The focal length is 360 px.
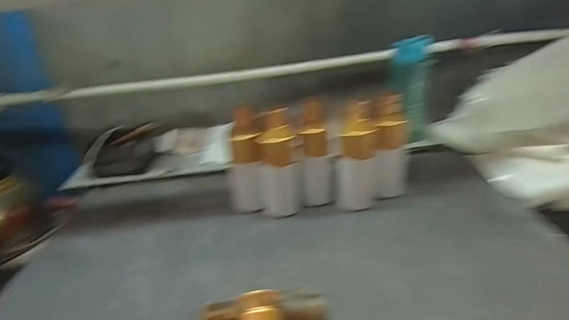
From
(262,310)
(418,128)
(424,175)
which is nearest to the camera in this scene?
(262,310)

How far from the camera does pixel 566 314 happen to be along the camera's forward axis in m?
0.40

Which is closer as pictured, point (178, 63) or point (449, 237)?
point (449, 237)

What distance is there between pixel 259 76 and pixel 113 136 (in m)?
0.35

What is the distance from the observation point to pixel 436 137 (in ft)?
2.45

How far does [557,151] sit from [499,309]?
331mm

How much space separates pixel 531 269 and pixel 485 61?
0.70 metres

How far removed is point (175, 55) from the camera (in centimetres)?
84.8

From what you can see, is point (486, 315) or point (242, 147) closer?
point (486, 315)

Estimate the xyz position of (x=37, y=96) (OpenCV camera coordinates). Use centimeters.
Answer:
(-52.2, -13.4, 74.5)

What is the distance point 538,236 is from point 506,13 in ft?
1.96

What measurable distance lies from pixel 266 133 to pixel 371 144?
164 millimetres

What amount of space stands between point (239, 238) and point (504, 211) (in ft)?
1.34

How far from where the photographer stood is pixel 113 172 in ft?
2.31

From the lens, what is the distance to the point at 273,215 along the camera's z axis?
0.59 m

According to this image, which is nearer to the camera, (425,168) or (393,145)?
(393,145)

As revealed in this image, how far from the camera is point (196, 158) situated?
0.80 metres

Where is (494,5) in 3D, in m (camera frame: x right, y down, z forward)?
(0.488, -0.358, 0.836)

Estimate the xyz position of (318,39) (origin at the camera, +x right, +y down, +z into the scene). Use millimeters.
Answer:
(83, -297, 885)

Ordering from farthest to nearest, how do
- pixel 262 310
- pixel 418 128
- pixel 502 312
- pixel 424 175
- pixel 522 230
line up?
1. pixel 424 175
2. pixel 418 128
3. pixel 522 230
4. pixel 502 312
5. pixel 262 310

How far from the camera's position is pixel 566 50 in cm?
87.4

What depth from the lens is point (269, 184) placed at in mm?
570

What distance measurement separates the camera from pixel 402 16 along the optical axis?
879 millimetres
